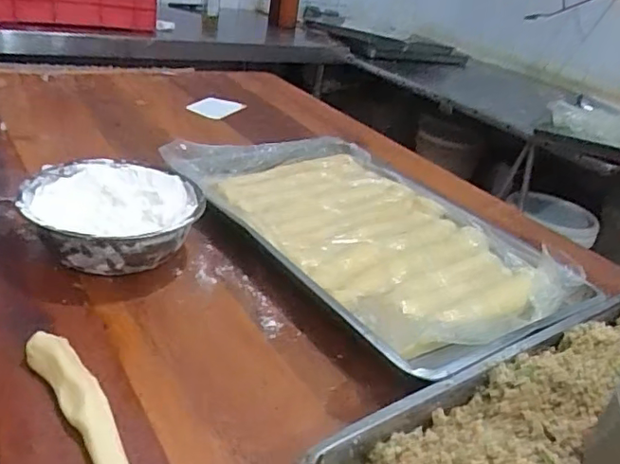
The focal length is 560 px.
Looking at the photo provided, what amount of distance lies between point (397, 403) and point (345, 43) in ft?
6.006

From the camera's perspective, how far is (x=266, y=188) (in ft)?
3.087

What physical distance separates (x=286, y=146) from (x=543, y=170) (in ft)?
3.505

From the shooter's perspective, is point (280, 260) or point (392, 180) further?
point (392, 180)

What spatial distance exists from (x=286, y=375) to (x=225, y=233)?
0.268 metres

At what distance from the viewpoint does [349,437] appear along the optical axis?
0.479 m

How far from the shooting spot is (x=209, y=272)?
751 mm

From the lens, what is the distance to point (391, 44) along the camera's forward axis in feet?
6.979

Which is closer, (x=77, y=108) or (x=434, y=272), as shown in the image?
(x=434, y=272)

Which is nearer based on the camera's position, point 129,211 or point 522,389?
point 522,389

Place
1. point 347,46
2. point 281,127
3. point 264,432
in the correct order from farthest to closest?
point 347,46, point 281,127, point 264,432

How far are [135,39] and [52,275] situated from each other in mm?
1340

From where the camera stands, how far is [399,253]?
0.793m

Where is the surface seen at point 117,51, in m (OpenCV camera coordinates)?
(-0.632, -0.592, 1.844)

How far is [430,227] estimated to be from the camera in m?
0.886

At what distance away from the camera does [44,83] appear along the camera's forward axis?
1.343m

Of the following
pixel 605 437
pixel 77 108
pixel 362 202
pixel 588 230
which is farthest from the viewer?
pixel 588 230

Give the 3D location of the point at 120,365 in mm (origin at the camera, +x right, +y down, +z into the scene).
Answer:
(-193, 137, 575)

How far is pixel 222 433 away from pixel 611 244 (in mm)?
1606

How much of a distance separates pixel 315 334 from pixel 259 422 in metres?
0.149

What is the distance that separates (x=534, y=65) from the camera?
2.306m

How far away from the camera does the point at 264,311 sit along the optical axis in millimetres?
697

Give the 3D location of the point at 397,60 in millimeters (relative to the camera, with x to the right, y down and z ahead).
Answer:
(343, -672, 2200)
